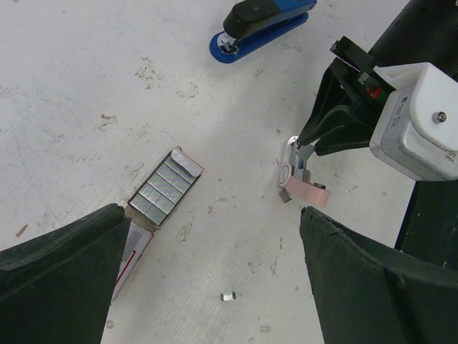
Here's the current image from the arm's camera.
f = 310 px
Fingertips to the stapler located at (260, 19): how far? A rough figure will do. Don't use digits.
Answer: ten inches
